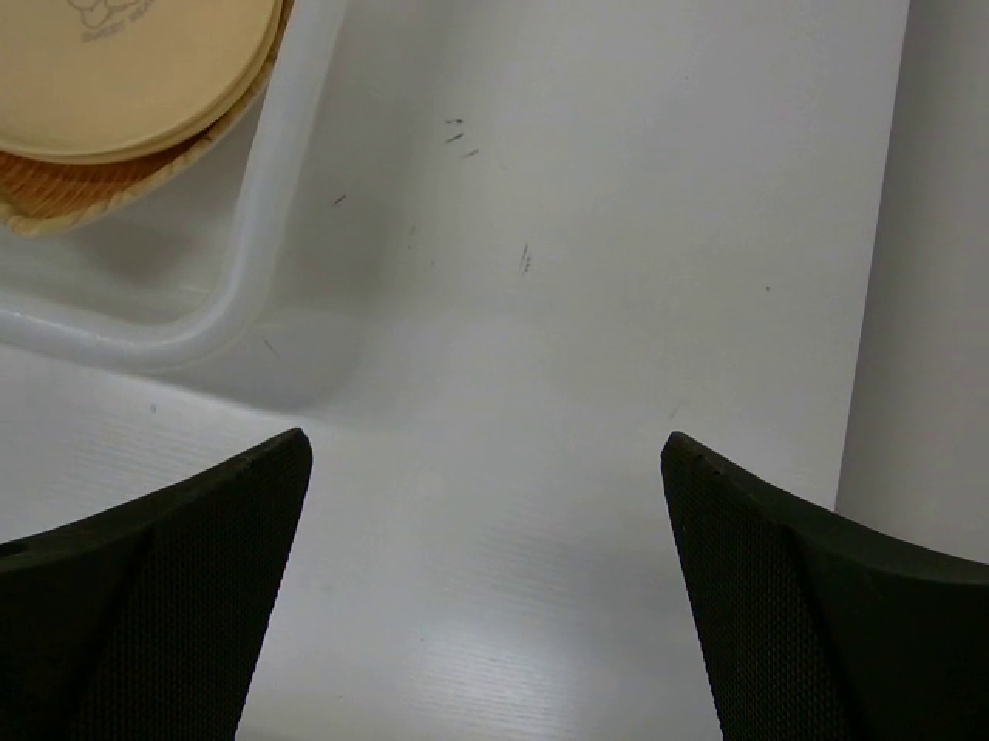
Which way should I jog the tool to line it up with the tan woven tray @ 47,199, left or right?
Left
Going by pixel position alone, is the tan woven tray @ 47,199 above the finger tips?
Yes
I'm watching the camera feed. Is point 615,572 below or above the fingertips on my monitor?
Below
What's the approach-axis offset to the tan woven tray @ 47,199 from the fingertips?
171 mm
